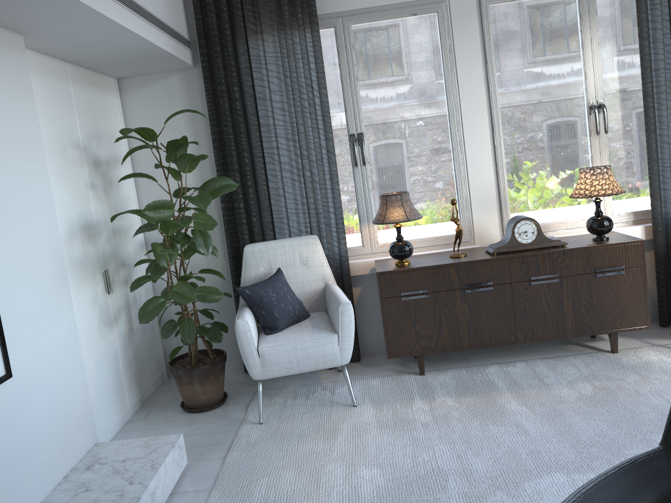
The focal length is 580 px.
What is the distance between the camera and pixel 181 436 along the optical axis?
8.14 ft

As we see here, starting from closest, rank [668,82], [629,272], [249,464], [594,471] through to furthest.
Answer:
[594,471], [249,464], [629,272], [668,82]

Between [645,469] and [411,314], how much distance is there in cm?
180

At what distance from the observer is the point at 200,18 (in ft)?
11.0

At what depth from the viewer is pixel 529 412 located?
2586mm

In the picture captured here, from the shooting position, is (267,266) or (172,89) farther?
(172,89)

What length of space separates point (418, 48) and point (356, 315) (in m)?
1.66

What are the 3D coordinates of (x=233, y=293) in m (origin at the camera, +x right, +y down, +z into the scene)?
(-0.62, 0.40, 3.54)

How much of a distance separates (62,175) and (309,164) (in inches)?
51.6

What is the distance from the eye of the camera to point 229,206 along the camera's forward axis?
3.47m

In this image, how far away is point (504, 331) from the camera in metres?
3.10

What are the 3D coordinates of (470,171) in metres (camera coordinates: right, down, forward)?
(0.81, -0.34, 3.49)

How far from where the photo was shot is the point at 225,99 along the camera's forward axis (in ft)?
11.0

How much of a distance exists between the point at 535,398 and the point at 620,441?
0.51 m

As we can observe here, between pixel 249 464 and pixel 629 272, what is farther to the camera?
pixel 629 272

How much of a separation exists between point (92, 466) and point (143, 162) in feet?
6.11

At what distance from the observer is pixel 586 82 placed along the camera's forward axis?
3403 mm

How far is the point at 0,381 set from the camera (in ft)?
6.28

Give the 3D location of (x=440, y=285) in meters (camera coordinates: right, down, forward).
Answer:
(0.55, 0.31, 3.08)

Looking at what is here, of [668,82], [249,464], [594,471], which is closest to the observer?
[594,471]

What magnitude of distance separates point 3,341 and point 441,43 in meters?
2.71

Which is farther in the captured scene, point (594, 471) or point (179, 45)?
point (179, 45)

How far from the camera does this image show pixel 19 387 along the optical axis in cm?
204
